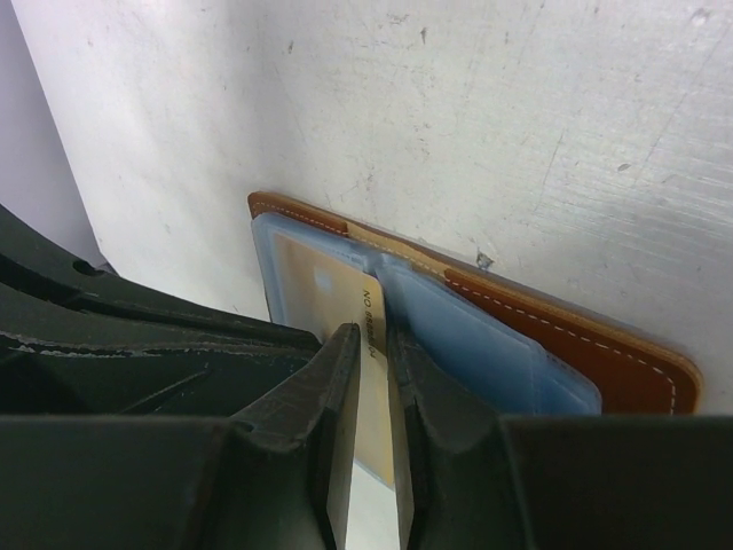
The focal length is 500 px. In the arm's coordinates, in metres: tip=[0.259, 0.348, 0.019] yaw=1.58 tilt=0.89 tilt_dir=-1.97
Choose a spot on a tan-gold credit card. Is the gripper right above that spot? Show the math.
Tan-gold credit card: pixel (335, 297)
Going straight down, the gripper lands at: (375, 333)
Offset right in the picture ≈ -0.020 m
Offset up in the picture ≈ 0.003 m
Picture right, in the arm's axes = (cos(yaw), sin(yaw)) = (cos(1.58), sin(1.58)) = (-0.009, 1.000)
Picture up, in the arm's axes = (-sin(yaw), cos(yaw)) = (-1.000, -0.009)
Move = offset right × picture right + offset up × picture up = -0.020 × (-0.009, 1.000) + 0.003 × (-1.000, -0.009) = (-0.003, -0.020) m
New position = tip + move = (0.259, 0.348) + (-0.003, -0.020) = (0.256, 0.328) m
Length of the move = √((-0.003)² + (-0.020)²) = 0.02022 m
Lined up (within 0.02 m)? 0.02022 ≥ 0.02, so no
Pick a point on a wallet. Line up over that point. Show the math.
Wallet: pixel (645, 378)
Going straight down, the gripper lands at: (375, 333)
Offset right in the picture ≈ 0.070 m
Offset up in the picture ≈ 0.029 m, after correcting for the viewing angle (in raw pixels, the point is below the landing spot)
Picture right, in the arm's axes = (cos(yaw), sin(yaw)) = (cos(1.58), sin(1.58)) = (-0.009, 1.000)
Picture up, in the arm's axes = (-sin(yaw), cos(yaw)) = (-1.000, -0.009)
Move = offset right × picture right + offset up × picture up = 0.070 × (-0.009, 1.000) + 0.029 × (-1.000, -0.009) = (-0.030, 0.070) m
New position = tip + move = (0.259, 0.348) + (-0.030, 0.070) = (0.229, 0.418) m
Length of the move = √((-0.030)² + 0.070²) = 0.076 m
Lined up already (within 0.02 m)? 0.076 ≥ 0.02, so no
